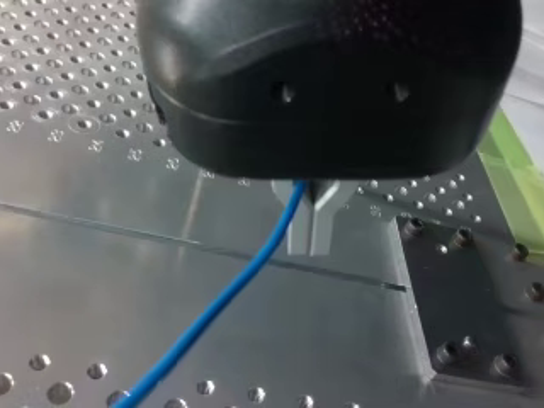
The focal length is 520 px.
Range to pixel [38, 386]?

About 17.7 cm from the camera.

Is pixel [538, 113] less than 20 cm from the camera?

No

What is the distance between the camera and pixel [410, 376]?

22.6 cm, roughly.

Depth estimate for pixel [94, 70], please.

Around 31.8 cm.

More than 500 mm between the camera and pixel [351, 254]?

No

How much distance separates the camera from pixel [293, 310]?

About 23.2 cm from the camera.

